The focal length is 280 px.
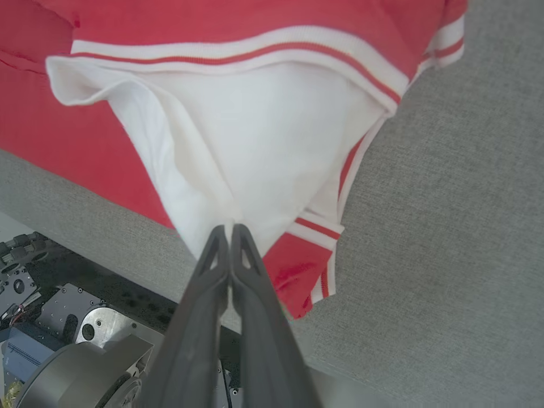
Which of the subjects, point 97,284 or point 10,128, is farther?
point 97,284

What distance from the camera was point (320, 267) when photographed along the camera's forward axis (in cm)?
17.1

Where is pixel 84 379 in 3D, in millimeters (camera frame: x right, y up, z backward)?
(-242, -229, -315)

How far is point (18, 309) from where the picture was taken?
0.449 m

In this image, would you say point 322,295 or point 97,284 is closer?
point 322,295

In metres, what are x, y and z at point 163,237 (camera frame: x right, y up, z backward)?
(-0.080, -0.024, -0.196)

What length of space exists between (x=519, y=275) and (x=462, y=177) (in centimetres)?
6.3

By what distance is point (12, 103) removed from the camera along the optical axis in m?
0.185

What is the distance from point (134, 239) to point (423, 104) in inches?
8.14

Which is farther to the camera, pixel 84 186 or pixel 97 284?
pixel 97 284

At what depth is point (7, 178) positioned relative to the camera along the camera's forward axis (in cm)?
19.9

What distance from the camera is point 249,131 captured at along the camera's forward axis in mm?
145

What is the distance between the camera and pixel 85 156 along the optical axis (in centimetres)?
18.0

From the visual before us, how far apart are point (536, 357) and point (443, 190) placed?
111mm

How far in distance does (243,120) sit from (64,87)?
0.372 ft

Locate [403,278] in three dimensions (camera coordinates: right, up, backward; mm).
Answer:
(76, -43, -167)

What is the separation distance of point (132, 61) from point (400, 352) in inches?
9.29

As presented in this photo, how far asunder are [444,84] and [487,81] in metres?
0.021

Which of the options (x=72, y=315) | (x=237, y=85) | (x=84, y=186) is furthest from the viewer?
(x=72, y=315)

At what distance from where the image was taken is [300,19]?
0.148m

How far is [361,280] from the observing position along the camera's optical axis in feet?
0.557

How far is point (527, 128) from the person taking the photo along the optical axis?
15.9 centimetres

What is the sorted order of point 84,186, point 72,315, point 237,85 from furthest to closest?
1. point 72,315
2. point 84,186
3. point 237,85
